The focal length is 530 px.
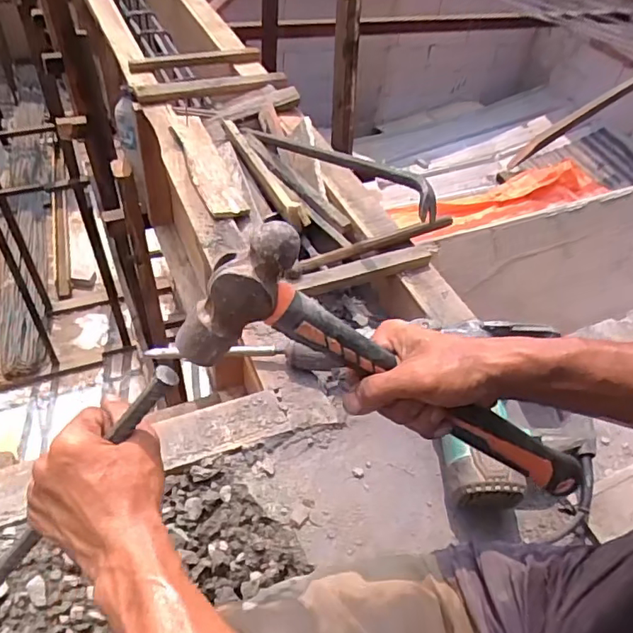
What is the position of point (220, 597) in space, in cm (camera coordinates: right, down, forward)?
(-9.8, 28.9, 54.2)

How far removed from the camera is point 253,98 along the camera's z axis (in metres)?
1.173

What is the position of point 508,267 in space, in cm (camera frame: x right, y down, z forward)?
(38.3, -9.8, 105.8)

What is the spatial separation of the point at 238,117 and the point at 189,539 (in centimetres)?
89.3

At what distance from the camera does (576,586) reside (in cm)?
39.4

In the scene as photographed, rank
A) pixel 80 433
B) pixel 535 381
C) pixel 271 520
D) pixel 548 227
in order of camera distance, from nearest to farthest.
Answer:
pixel 80 433
pixel 535 381
pixel 271 520
pixel 548 227

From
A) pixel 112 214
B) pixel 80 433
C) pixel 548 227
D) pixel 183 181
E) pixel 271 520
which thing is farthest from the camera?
pixel 112 214

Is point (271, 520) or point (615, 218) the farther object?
point (615, 218)

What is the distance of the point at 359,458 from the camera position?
63.6 cm

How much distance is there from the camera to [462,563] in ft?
1.468

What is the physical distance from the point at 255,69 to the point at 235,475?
3.306ft

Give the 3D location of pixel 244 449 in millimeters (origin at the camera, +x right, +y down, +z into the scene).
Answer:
(-84, 155, 616)

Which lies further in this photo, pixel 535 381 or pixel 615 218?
pixel 615 218

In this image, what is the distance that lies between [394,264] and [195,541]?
48.4cm

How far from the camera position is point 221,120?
1.132 metres

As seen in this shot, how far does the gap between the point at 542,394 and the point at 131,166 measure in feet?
3.986

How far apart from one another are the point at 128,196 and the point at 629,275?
125.2 cm

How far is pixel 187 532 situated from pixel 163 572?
0.259 m

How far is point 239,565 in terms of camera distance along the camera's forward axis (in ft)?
1.837

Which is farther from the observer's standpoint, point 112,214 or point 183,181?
point 112,214

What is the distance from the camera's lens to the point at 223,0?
2.392 m

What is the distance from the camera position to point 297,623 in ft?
1.325

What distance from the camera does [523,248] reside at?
3.495ft
